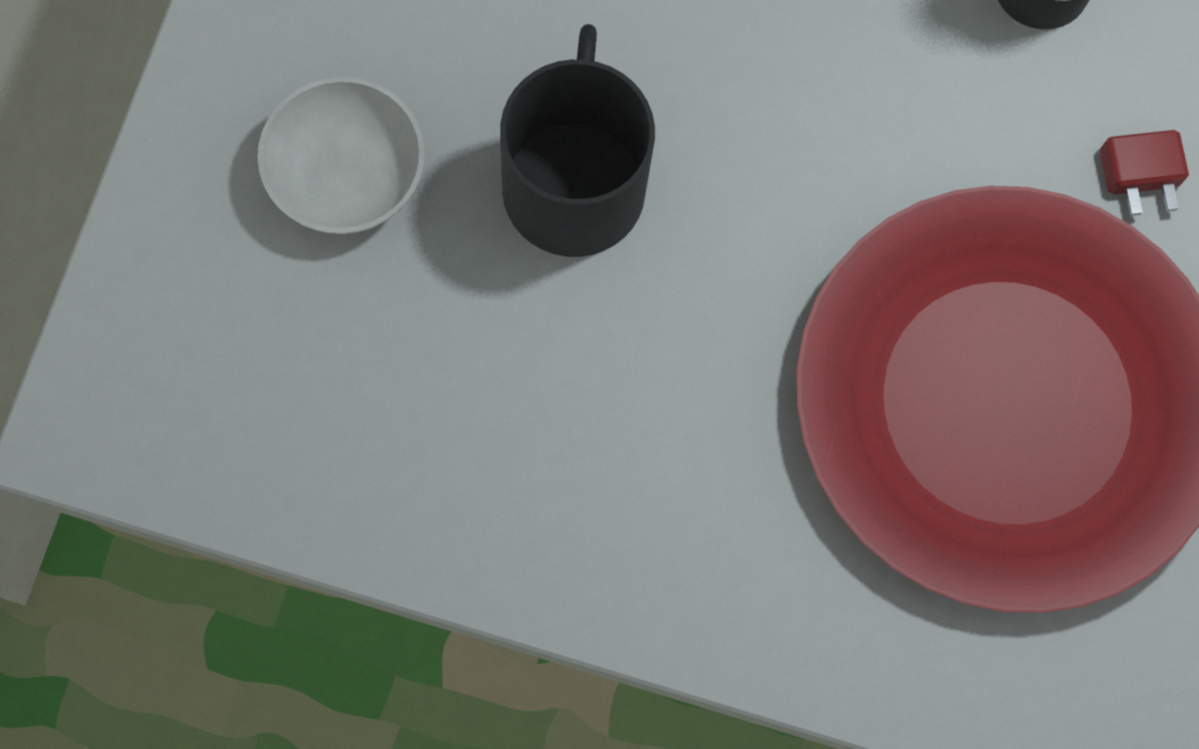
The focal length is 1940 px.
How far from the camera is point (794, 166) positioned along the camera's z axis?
115.5cm

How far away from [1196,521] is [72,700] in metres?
1.15

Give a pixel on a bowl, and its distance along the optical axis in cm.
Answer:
(341,155), 114.2 cm

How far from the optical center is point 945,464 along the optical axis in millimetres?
1108

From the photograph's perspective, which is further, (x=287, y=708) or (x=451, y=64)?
(x=287, y=708)

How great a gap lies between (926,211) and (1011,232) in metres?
0.05

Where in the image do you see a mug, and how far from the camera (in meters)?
(576,154), 1.148 meters

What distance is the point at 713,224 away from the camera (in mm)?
1144

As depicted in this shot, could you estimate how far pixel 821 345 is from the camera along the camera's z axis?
1.11 meters

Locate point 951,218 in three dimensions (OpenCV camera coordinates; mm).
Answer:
(205, -91, 1131)

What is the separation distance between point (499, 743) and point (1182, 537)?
910mm

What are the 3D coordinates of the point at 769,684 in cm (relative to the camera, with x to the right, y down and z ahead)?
(9.4, 17.2, 107.6)

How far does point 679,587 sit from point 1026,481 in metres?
0.21

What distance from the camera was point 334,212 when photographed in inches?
44.58

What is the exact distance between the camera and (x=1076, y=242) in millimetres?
1133

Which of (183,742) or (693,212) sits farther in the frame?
(183,742)

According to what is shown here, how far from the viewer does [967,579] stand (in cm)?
107.7

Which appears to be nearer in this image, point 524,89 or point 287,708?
point 524,89

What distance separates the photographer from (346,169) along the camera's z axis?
1140 millimetres
